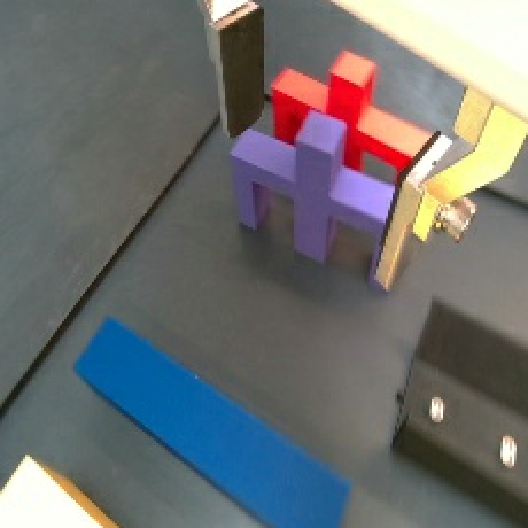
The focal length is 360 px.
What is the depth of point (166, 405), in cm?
24.3
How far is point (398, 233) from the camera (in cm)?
13.2
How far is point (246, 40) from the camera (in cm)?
14.3
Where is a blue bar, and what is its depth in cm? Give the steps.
Pixel: (281, 483)
Edge pixels: (86, 349), (338, 524)
Apparent span = √((338 - 86)² + (524 - 349)²) = 307 px
Real span ≈ 19.7 cm
Distance = focal length · real span / apparent span = 360 · 19.7 / 307 = 23.1 cm
